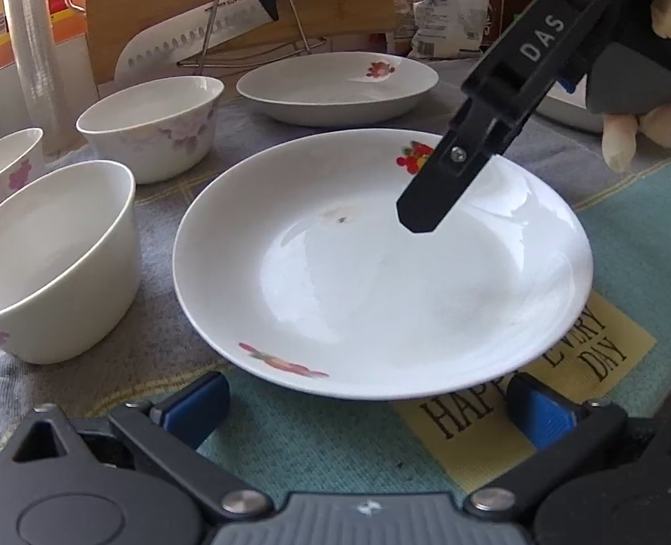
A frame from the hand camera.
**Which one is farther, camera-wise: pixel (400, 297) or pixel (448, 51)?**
pixel (448, 51)

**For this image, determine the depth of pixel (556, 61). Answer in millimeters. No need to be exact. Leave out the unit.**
105

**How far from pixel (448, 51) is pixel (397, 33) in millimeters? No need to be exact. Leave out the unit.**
75

